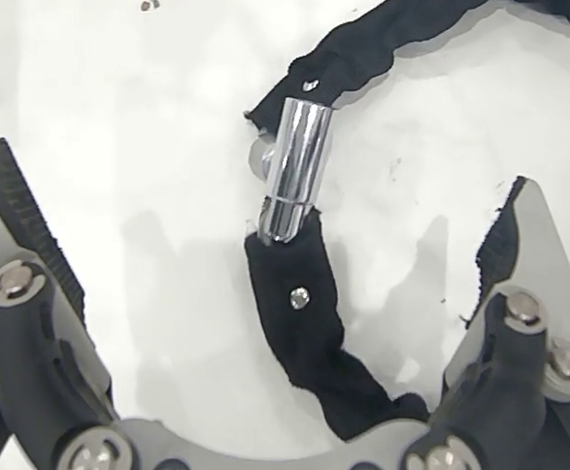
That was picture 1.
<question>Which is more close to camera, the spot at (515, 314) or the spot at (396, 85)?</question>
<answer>The spot at (515, 314) is nearer the lens.</answer>
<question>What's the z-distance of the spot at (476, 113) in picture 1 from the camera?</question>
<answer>18.6cm.</answer>
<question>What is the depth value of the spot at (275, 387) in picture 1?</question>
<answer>About 18.4cm from the camera.</answer>
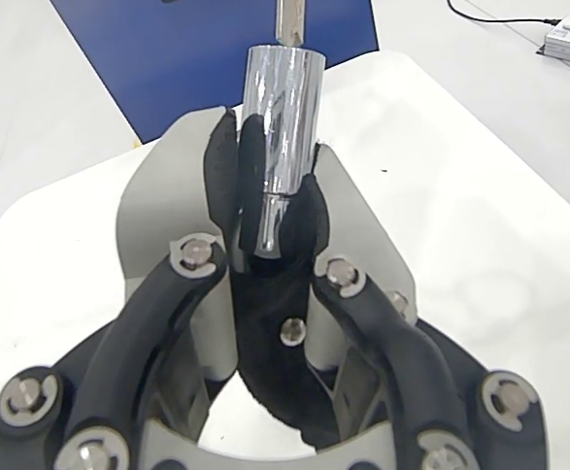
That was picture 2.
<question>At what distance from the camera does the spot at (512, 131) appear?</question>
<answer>Approximately 127.3cm.</answer>
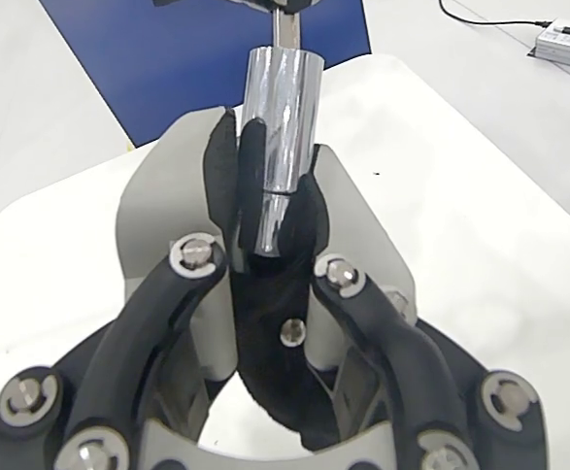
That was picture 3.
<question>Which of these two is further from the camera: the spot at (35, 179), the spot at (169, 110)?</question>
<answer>The spot at (35, 179) is farther.</answer>
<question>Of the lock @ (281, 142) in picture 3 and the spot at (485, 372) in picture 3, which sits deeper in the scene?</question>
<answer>The lock @ (281, 142) in picture 3.</answer>
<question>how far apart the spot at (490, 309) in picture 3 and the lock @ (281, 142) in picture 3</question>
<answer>Close to 31.6cm.</answer>
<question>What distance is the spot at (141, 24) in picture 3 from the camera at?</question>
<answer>57.6cm, roughly.</answer>
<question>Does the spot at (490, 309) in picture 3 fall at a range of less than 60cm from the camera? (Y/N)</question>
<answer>Y</answer>
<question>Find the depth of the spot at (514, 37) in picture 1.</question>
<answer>Looks like 18.7cm.</answer>
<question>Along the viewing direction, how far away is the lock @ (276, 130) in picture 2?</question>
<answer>Approximately 11.0cm.</answer>
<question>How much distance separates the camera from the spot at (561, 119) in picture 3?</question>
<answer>Somewhere near 125.0cm.</answer>
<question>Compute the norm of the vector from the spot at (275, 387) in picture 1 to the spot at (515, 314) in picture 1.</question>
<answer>11.4cm or so.</answer>
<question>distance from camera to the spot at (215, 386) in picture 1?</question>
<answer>18.7cm.</answer>
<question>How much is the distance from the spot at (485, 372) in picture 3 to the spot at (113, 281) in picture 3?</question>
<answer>Roughly 46.3cm in a straight line.</answer>
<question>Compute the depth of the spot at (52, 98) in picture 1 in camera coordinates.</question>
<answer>20.6cm from the camera.</answer>
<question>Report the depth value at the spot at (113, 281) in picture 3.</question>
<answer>It's about 49.4cm away.</answer>
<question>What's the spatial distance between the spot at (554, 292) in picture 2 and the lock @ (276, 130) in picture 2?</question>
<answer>Roughly 33.5cm.</answer>
